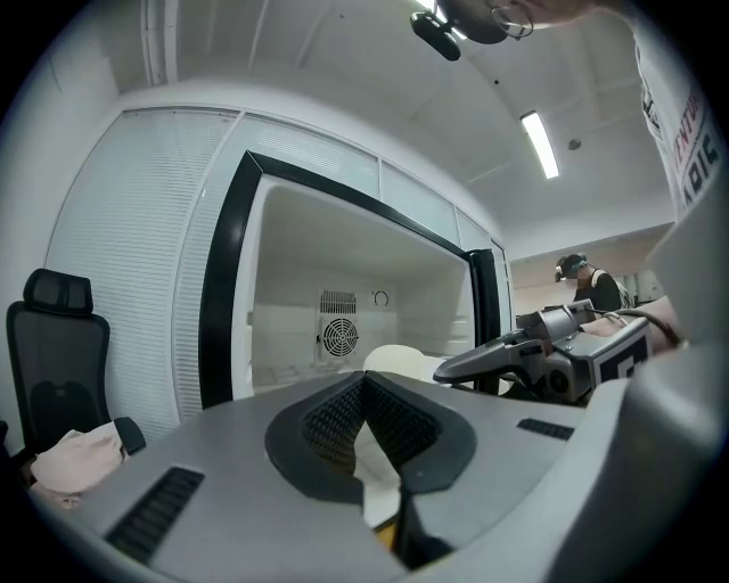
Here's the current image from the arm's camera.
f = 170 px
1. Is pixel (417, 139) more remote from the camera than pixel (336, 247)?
yes
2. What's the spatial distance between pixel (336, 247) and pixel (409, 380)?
approx. 191 millimetres
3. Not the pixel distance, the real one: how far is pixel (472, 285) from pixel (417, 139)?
approx. 2295 millimetres
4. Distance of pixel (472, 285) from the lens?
approx. 316 millimetres
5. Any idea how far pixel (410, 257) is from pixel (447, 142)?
approx. 2943 millimetres
